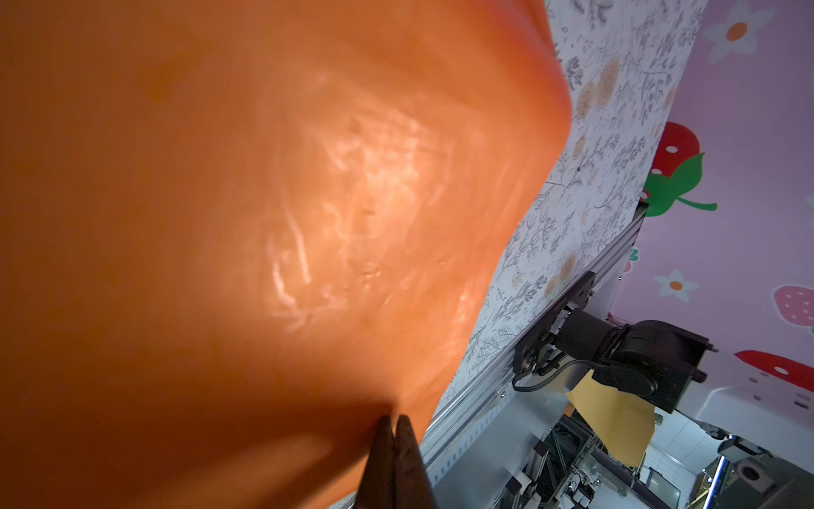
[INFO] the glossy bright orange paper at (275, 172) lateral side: Left.
